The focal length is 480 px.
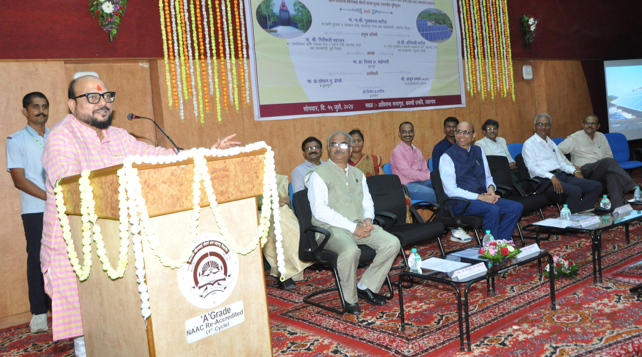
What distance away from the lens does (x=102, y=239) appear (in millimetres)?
1947

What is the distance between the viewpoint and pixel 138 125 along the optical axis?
511cm

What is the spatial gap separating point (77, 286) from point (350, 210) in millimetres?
2109

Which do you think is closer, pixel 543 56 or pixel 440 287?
pixel 440 287

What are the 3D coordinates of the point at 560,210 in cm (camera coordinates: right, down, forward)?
(265, 35, 526)

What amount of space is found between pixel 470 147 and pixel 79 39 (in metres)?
4.03

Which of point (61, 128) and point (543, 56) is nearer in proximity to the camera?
point (61, 128)

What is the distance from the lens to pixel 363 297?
3691 millimetres

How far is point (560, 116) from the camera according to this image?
874cm

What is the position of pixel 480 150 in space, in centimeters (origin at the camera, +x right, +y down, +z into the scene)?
(167, -29, 501)

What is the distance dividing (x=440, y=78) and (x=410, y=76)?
61 centimetres

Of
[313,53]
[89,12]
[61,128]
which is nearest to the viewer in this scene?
[61,128]

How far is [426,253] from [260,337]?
10.7ft

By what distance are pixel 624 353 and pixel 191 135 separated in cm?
427

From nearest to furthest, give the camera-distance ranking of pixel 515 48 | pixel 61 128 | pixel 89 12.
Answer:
pixel 61 128
pixel 89 12
pixel 515 48

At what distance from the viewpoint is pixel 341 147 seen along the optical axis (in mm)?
3883

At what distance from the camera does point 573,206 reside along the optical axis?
5.52m

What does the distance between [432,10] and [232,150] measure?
5963 millimetres

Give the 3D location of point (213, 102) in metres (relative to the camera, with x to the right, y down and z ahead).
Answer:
(-1.21, -0.85, 5.35)

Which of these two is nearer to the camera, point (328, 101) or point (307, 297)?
point (307, 297)

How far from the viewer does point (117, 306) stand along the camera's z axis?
1.89 metres

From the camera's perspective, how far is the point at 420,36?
6887 millimetres

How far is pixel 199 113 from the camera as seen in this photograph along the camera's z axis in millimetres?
5254
